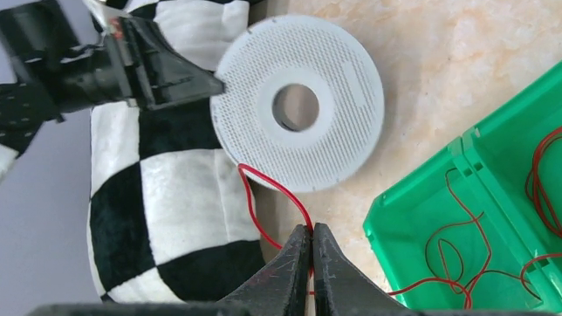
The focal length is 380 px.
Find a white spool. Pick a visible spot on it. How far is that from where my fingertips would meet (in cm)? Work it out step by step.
Where the fingertips would meet: pixel (313, 230), depth ≈ 14.9 cm
White spool: pixel (296, 49), depth ≈ 42.8 cm
Forward = object depth − fingertip depth = 42.8 − 14.9 = 27.9 cm
Right of the fingertips ≈ -2.7 cm
Down from the fingertips ≈ -16.7 cm
Straight-line distance = √(forward² + right² + down²) = √(27.9² + (-2.7)² + (-16.7)²) = 32.6 cm
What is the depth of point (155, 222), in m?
0.491
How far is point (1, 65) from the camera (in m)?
0.686
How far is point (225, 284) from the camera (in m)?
0.468
